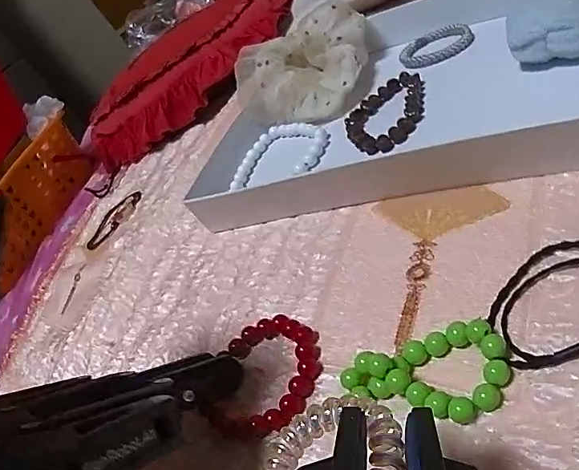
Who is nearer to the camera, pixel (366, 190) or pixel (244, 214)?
Looks like pixel (366, 190).
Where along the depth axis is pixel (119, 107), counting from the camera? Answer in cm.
Looks like 60.2 cm.
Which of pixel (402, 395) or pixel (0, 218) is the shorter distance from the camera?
Pixel (0, 218).
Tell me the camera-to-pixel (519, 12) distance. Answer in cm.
26.0 cm or so.
